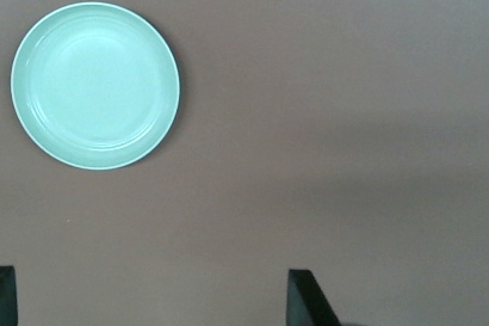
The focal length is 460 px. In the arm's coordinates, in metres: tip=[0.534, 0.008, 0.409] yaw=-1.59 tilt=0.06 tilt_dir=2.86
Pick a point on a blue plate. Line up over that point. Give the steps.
Blue plate: at (94, 73)
Spot straight below the gripper: (179, 102)
Error right in the image: about -0.103 m
Error up in the image: about 0.036 m
Image right, in the arm's axes = (cos(yaw), sin(yaw)) = (cos(-1.59), sin(-1.59)) = (-0.019, -1.000)
Image up, in the arm's axes = (-sin(yaw), cos(yaw)) = (1.000, -0.019)
Move = error right * image right + error up * image up = -0.103 * (-0.019, -1.000) + 0.036 * (1.000, -0.019) = (0.038, 0.102) m
Target = tip + move = (0.534, 0.008) + (0.038, 0.102) = (0.572, 0.110) m
Length of the move = sqrt(0.038^2 + 0.102^2) = 0.109 m
Lined up to begin with (within 0.02 m)? 0.109 >= 0.02, so no
